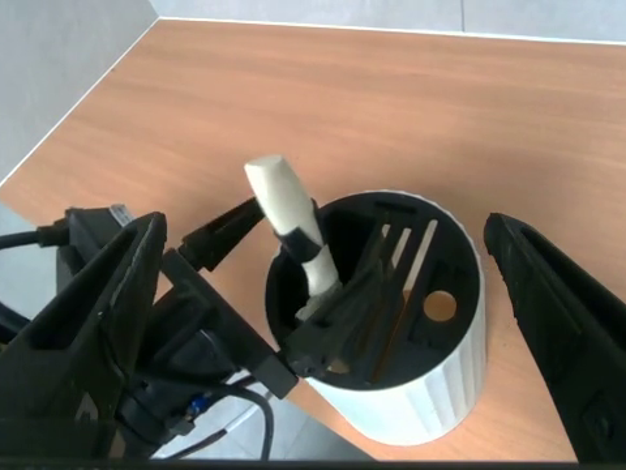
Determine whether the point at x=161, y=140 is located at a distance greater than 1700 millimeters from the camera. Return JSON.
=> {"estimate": false}
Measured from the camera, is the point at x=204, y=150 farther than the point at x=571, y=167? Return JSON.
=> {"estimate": true}
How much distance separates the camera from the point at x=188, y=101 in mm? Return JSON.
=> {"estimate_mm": 877}
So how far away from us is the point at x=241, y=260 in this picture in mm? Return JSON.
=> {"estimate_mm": 592}
